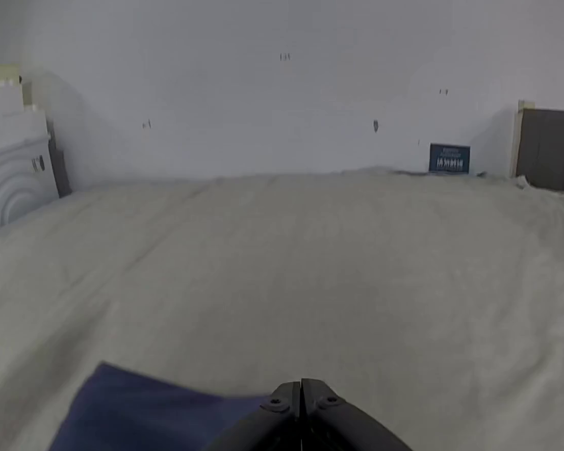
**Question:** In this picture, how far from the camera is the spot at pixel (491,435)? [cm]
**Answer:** roughly 13.7 cm

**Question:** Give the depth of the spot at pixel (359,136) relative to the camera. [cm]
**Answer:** roughly 107.0 cm

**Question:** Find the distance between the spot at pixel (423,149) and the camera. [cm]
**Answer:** roughly 103.4 cm

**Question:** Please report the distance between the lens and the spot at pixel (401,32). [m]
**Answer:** roughly 0.892 m

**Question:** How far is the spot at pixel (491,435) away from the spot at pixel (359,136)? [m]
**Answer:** roughly 1.069 m

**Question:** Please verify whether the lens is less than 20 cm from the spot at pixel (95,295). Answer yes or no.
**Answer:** no

